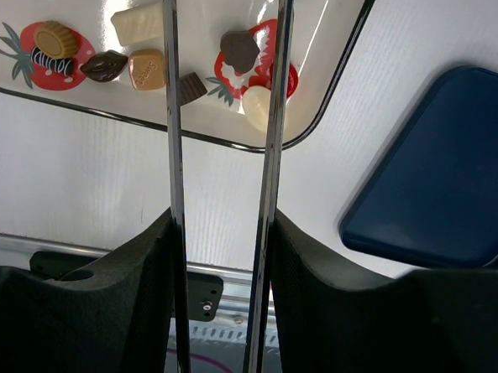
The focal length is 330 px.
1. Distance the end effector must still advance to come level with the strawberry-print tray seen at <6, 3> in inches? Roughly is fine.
5 inches.
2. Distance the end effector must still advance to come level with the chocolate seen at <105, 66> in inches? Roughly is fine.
5 inches.
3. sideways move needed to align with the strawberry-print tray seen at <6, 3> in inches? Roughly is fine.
Left: 6 inches.
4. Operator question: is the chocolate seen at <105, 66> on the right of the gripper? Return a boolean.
False
